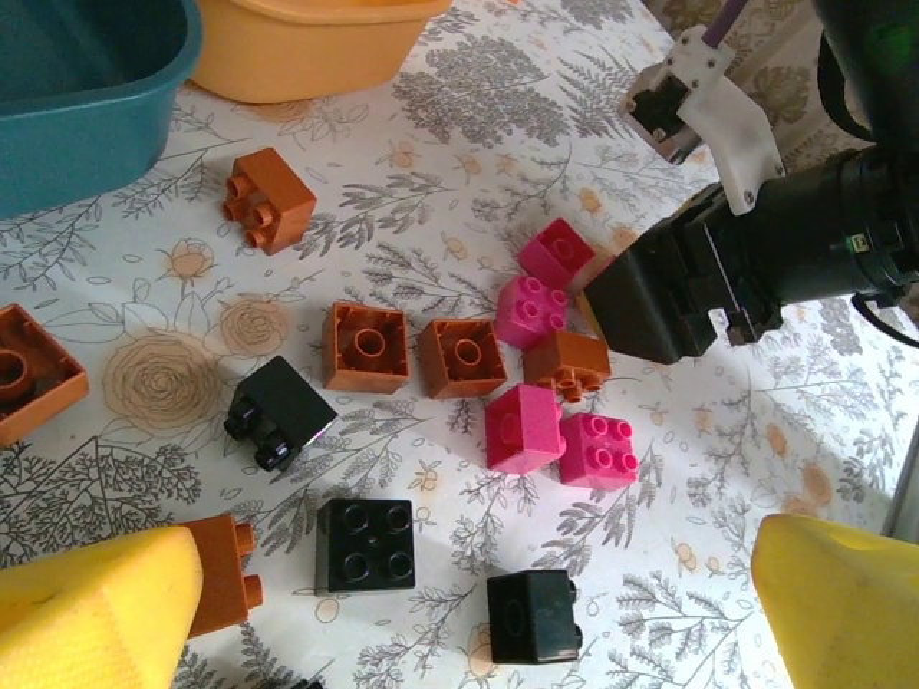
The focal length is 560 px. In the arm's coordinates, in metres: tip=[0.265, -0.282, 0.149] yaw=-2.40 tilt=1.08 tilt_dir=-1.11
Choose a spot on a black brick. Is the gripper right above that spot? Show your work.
Black brick: at (365, 543)
Going straight down, the gripper lands at: (302, 624)
Offset right in the picture ≈ 0.013 m
Offset up in the picture ≈ 0.025 m
Picture right, in the arm's axes = (cos(yaw), sin(yaw)) = (cos(-2.40), sin(-2.40)) = (-0.737, -0.675)
Picture up, in the arm's axes = (-sin(yaw), cos(yaw)) = (0.675, -0.737)
Move = offset right · picture right + offset up · picture up = 0.013 · (-0.737, -0.675) + 0.025 · (0.675, -0.737) = (0.007, -0.027) m
Target = tip + move = (0.265, -0.282) + (0.007, -0.027) = (0.272, -0.309) m
Distance to move = √(0.007² + (-0.027)²) = 0.028 m
Lined up (within 0.02 m)? 0.028 ≥ 0.02, so no
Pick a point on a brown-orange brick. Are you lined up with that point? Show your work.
Brown-orange brick: at (368, 345)
Going straight down, the gripper lands at: (302, 624)
Offset right in the picture ≈ 0.007 m
Offset up in the picture ≈ 0.106 m
Picture right, in the arm's axes = (cos(yaw), sin(yaw)) = (cos(-2.40), sin(-2.40)) = (-0.737, -0.675)
Picture up, in the arm's axes = (-sin(yaw), cos(yaw)) = (0.675, -0.737)
Move = offset right · picture right + offset up · picture up = 0.007 · (-0.737, -0.675) + 0.106 · (0.675, -0.737) = (0.066, -0.083) m
Target = tip + move = (0.265, -0.282) + (0.066, -0.083) = (0.331, -0.365) m
Distance to move = √(0.066² + (-0.083)²) = 0.106 m
Lined up (within 0.02 m)? 0.106 ≥ 0.02, so no
